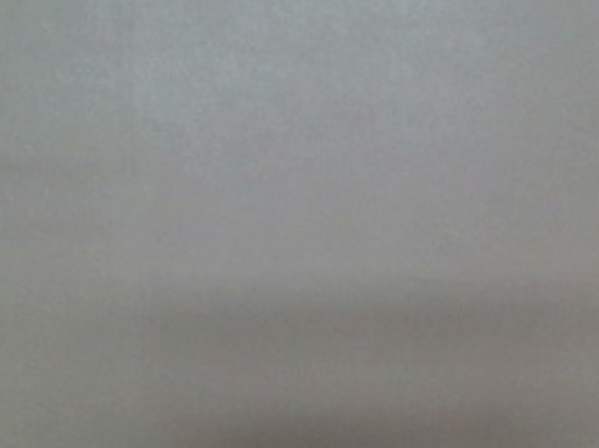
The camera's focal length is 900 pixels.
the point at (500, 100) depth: 53.9 cm
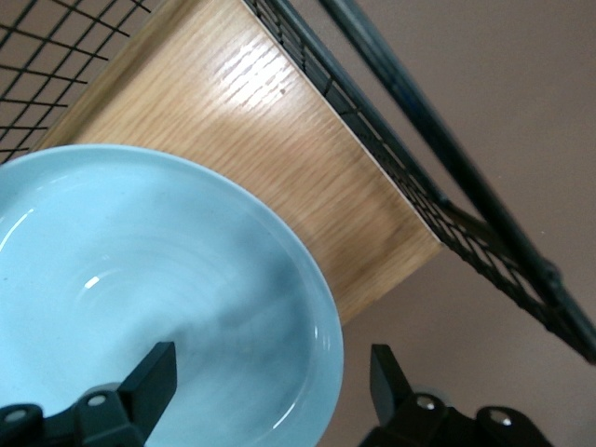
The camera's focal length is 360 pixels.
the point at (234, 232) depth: 15.4 cm
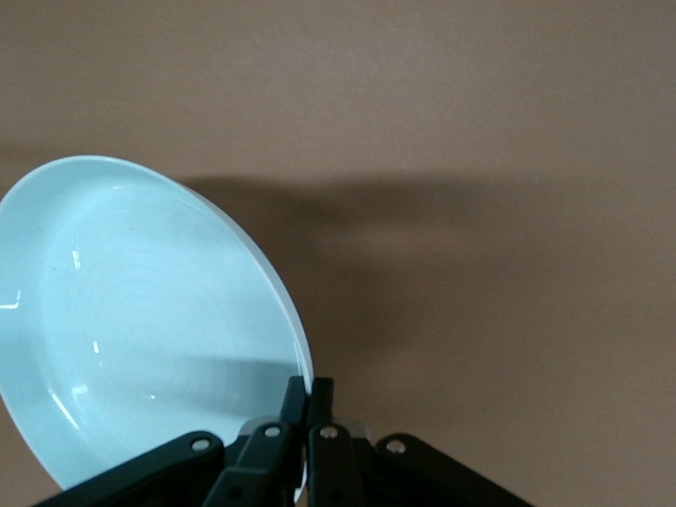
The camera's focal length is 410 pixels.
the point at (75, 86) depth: 25.4 cm
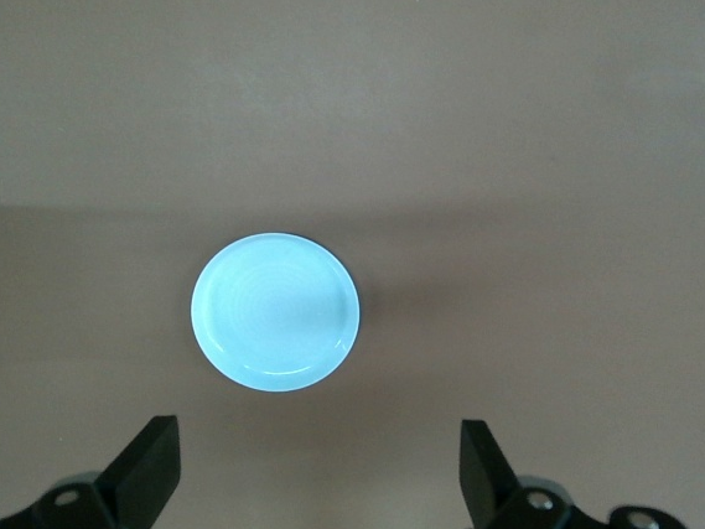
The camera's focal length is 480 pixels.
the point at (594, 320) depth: 57.2 cm
